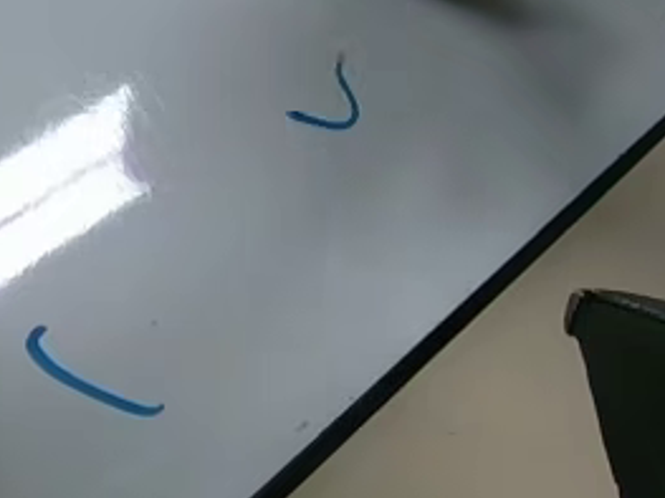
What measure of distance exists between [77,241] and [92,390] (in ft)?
0.093

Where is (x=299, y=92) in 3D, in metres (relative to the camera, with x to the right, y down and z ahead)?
(-0.008, -0.035, 0.227)

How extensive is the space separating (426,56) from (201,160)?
0.075 m

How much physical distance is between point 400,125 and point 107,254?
86mm

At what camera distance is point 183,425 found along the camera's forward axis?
18.5 cm

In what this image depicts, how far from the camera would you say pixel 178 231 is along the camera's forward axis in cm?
19.7

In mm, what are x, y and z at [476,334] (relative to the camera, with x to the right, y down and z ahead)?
(36, 22, 270)

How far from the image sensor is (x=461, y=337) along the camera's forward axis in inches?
10.54

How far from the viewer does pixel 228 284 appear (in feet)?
0.657

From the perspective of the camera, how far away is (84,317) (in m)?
0.180

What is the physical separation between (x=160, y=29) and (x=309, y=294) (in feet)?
0.212

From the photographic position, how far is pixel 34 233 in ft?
0.586

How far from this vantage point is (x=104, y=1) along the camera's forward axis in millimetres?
204

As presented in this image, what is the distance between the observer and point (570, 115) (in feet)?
0.914

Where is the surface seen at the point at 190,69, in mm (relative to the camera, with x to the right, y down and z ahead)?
(-31, -38, 212)

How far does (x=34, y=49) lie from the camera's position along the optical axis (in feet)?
0.624
